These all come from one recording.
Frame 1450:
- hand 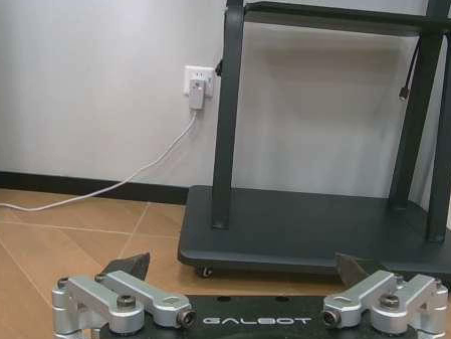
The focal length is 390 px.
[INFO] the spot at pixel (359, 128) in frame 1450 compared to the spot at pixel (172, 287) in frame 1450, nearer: The spot at pixel (172, 287) in frame 1450.
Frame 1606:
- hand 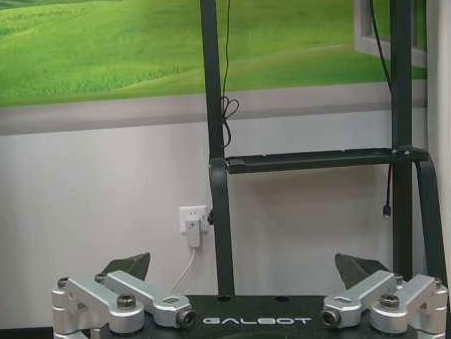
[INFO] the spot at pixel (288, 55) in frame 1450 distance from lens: 114.1 cm.
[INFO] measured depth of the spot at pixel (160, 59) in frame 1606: 117.1 cm.
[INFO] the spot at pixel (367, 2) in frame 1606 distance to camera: 115.4 cm.
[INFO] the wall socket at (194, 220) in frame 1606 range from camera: 120.2 cm.
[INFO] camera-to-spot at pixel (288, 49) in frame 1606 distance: 117.0 cm.
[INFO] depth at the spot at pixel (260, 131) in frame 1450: 120.5 cm.
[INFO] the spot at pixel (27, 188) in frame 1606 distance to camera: 121.7 cm.
